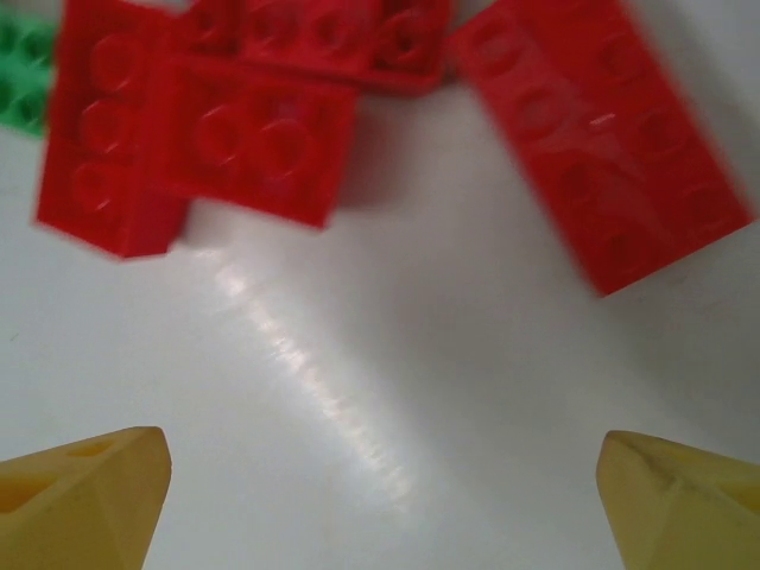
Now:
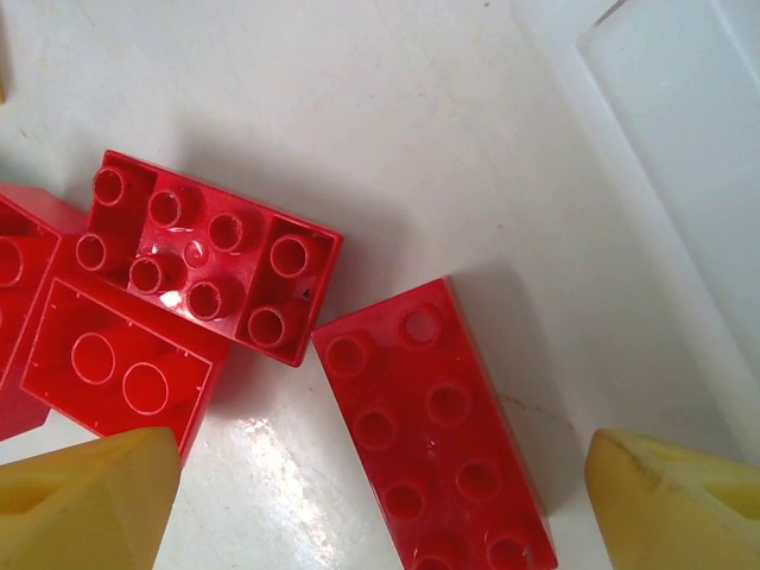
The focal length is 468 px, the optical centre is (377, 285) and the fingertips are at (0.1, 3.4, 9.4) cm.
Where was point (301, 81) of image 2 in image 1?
out of view
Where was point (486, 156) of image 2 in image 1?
out of view
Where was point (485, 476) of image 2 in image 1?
[668, 126]
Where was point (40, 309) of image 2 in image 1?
[161, 97]
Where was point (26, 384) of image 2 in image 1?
[162, 180]
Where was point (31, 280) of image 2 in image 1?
[142, 75]
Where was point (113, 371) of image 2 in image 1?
[245, 140]
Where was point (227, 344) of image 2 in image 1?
[353, 88]
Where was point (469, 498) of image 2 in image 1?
[652, 152]
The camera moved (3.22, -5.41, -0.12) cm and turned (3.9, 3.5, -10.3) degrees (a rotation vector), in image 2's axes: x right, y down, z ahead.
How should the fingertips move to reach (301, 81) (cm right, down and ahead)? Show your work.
Match in image 1: out of view, so can't triangulate
Estimated depth ≈ 11.9 cm
Right of the camera = (x − centre x) × depth / focal length = (301 − 377) × 11.9 / 468 = -1.9 cm
Down from the camera = (y − centre y) × depth / focal length = (81 − 285) × 11.9 / 468 = -5.2 cm
Offset = (right, down, depth) − fingertips = (-1.9, -5.2, 11.9) − (0.1, 3.4, 9.4) = (-2.0, -8.6, 2.5) cm
If I closed now, would that point be between the fingertips? no
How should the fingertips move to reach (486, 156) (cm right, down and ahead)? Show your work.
Match in image 1: out of view, so can't triangulate
Estimated depth ≈ 11.0 cm
Right of the camera = (x − centre x) × depth / focal length = (486 − 377) × 11.0 / 468 = 2.6 cm
Down from the camera = (y − centre y) × depth / focal length = (156 − 285) × 11.0 / 468 = -3.0 cm
Offset = (right, down, depth) − fingertips = (2.6, -3.0, 11.0) − (0.1, 3.4, 9.4) = (2.5, -6.4, 1.6) cm
If I closed now, would that point be between the fingertips? no
